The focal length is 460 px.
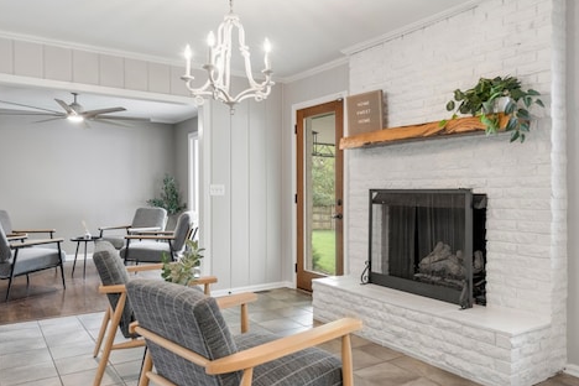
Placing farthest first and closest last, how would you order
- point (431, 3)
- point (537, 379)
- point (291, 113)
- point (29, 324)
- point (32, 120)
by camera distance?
1. point (32, 120)
2. point (291, 113)
3. point (29, 324)
4. point (431, 3)
5. point (537, 379)

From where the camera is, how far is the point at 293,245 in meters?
5.34

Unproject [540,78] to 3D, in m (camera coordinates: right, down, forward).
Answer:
(1.56, -0.71, 2.89)

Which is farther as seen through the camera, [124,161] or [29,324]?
[124,161]

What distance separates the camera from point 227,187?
5.09 metres

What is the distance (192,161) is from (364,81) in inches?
183

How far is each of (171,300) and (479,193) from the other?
7.84 feet

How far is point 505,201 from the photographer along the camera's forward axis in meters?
3.06

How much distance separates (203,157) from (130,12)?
184cm

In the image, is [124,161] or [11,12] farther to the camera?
[124,161]

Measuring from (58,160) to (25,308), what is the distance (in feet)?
12.0

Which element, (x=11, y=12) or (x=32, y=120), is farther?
(x=32, y=120)

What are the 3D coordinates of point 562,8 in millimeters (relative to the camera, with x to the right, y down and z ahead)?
(1702, -1154, 2897)

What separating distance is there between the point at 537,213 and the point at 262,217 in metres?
3.11

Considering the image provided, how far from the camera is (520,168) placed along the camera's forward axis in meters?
2.98

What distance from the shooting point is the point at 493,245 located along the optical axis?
3142mm

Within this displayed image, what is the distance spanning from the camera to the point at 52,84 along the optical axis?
160 inches

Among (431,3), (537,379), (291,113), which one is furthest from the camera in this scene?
(291,113)

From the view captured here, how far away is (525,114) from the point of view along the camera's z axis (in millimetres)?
2828

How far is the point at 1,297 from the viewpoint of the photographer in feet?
16.4

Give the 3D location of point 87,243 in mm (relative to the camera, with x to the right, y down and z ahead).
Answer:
(-3157, 782, 7112)

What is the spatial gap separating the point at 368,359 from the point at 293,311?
4.40 ft

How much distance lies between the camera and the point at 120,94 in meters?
4.41
